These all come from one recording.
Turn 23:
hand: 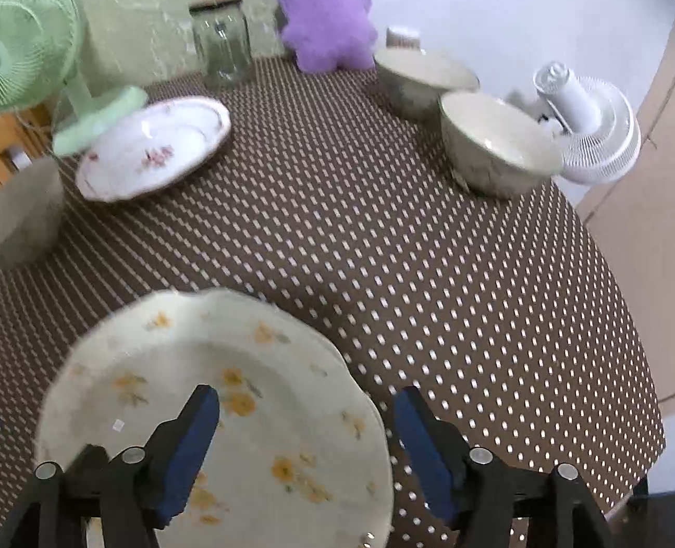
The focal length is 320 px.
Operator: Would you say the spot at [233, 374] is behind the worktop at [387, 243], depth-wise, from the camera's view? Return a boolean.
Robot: false
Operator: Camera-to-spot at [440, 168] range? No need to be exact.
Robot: Somewhere near 303 mm.
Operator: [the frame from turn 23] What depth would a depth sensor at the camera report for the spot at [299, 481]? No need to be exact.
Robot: I'd estimate 134 mm.
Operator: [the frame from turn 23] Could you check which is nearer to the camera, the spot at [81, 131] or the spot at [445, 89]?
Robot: It's the spot at [445, 89].
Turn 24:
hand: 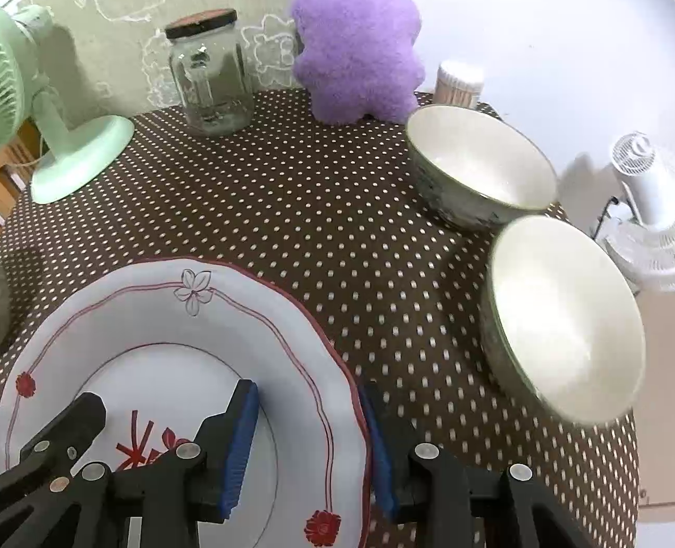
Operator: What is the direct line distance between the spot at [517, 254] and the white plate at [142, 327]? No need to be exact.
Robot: Around 203 mm, point to point.
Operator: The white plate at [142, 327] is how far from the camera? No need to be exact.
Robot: The camera is 129 mm from the white plate at [142, 327].
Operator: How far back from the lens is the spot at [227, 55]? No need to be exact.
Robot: Somewhere near 238 mm.
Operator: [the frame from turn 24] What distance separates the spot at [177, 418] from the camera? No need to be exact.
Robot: 113 mm or so.
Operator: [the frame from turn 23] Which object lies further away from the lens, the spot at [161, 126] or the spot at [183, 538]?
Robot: That would be the spot at [161, 126].
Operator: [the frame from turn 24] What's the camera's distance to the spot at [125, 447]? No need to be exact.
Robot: Around 104 mm.
